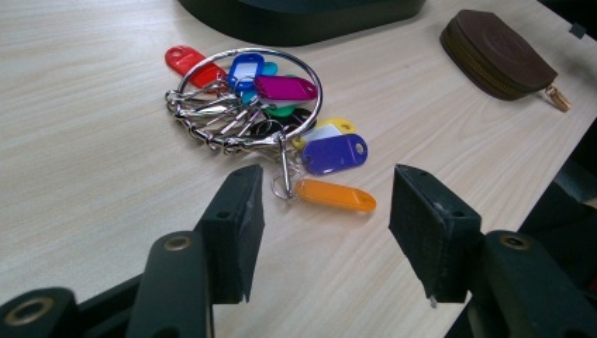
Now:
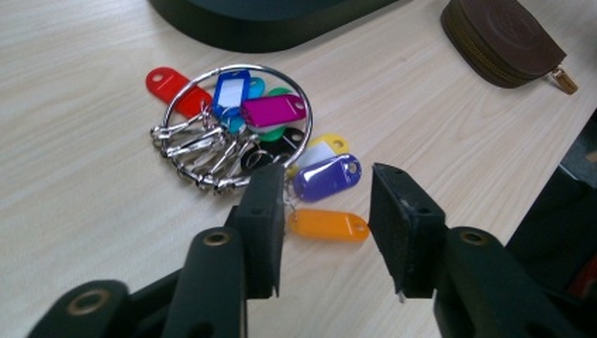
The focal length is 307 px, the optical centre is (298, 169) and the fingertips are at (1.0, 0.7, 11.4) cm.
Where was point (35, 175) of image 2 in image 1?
[48, 121]
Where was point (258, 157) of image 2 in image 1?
[268, 125]
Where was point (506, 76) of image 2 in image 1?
[503, 87]
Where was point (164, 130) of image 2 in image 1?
[178, 94]
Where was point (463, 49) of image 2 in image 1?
[462, 63]
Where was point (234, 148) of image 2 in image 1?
[245, 116]
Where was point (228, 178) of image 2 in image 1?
[238, 137]
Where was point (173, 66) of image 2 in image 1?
[192, 46]
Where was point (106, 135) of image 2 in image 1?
[122, 96]
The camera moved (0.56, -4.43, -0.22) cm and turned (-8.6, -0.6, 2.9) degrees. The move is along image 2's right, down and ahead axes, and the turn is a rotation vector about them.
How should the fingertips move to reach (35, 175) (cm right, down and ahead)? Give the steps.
Same point in image 1: (48, 121)
Lens distortion: small
Without the rotation = (48, 121) rotated by (8.6, 0.6, -2.9) degrees = (42, 86)
Shift in y = 86 - 175 = -89 px
Pixels from centre = 86 - 169 = -83 px
Depth = (focal length * move down - pixels from centre * move ahead) / shift = (307 * (-4.43) - (-83) * (-0.22)) / (-89) = (-1360.01 - 18.26) / (-89) = -1378.27 / (-89) = 15.5 cm
Right of the camera = (x - centre x) * depth / focal length = (35 - 298) * 15.5 / 307 = -13.3 cm
Down from the camera = (y - centre y) * depth / focal length = (175 - 169) * 15.5 / 307 = 0.3 cm
From the fingertips = (right, down, depth) - fingertips = (-13.3, 0.3, 15.5) - (1.0, 0.7, 11.4) = (-14.3, -0.4, 4.1) cm
Between the fingers? no
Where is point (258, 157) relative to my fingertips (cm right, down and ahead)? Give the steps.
Same point in image 1: (268, 125)
Lens distortion: small
Without the rotation = (268, 125) rotated by (8.6, 0.6, -2.9) degrees = (267, 78)
Shift in y = 78 - 157 = -79 px
Pixels from centre = 78 - 169 = -91 px
Depth = (focal length * move down - pixels from centre * move ahead) / shift = (307 * (-4.43) - (-91) * (-0.22)) / (-79) = (-1360.01 - 20.02) / (-79) = -1380.03 / (-79) = 17.5 cm
Right of the camera = (x - centre x) * depth / focal length = (258 - 298) * 17.5 / 307 = -2.3 cm
Down from the camera = (y - centre y) * depth / focal length = (157 - 169) * 17.5 / 307 = -0.7 cm
From the fingertips = (right, down, depth) - fingertips = (-2.3, -0.7, 17.5) - (1.0, 0.7, 11.4) = (-3.3, -1.4, 6.1) cm
Between the fingers? no
